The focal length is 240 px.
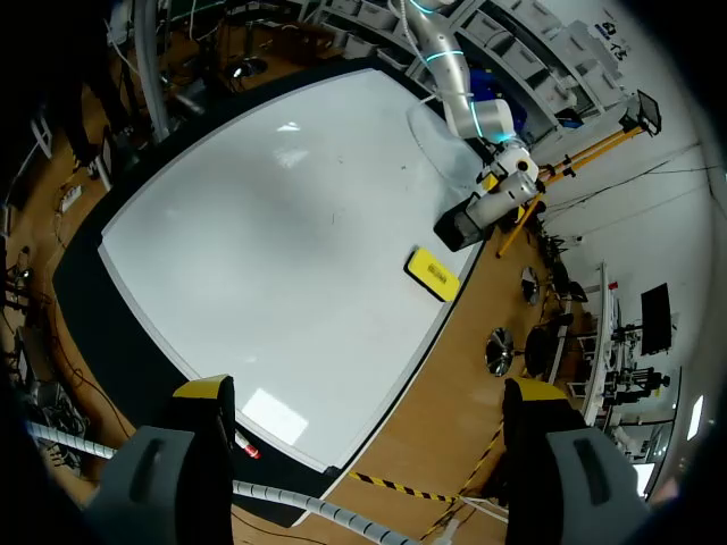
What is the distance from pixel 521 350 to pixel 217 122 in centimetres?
229.5

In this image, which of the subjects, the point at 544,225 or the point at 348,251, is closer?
the point at 348,251

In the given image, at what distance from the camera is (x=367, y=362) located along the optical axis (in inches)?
14.34

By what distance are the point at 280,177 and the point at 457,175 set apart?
43.9 centimetres

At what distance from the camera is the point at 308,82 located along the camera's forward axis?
0.446 meters

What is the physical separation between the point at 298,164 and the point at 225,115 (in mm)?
221

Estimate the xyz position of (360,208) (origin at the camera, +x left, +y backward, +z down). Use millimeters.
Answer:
(16, -421, -126)

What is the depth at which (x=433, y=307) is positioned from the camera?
0.437m

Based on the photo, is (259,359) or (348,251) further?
(348,251)

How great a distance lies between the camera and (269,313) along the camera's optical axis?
12.72 inches

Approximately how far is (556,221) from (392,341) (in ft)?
9.035

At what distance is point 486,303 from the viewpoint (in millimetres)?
1599

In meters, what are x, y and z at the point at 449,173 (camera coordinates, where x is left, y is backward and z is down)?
(-0.203, -0.547, -0.267)

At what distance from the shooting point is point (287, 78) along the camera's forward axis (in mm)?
427

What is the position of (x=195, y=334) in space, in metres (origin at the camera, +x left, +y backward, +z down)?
(0.249, -0.271, 0.081)

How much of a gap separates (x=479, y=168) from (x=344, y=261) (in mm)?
537

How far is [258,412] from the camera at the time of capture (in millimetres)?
281

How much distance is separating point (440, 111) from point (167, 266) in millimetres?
827

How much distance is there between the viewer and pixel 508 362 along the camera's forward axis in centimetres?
155.2

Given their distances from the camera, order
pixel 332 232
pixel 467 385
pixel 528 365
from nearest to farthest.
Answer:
pixel 332 232, pixel 528 365, pixel 467 385

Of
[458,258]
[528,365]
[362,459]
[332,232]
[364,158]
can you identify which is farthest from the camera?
[528,365]

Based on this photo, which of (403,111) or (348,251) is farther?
(403,111)

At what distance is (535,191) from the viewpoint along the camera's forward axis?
0.968 ft
